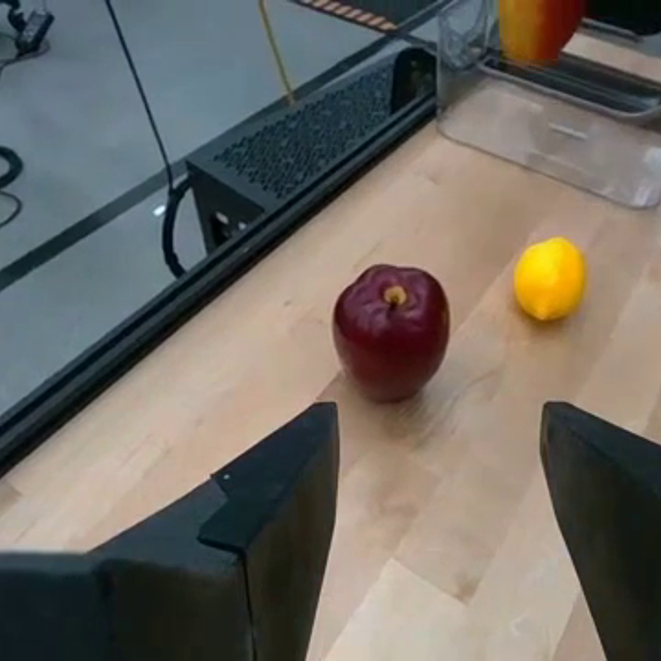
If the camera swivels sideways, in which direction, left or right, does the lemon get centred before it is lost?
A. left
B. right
B.
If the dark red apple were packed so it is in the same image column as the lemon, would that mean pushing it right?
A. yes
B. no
A.
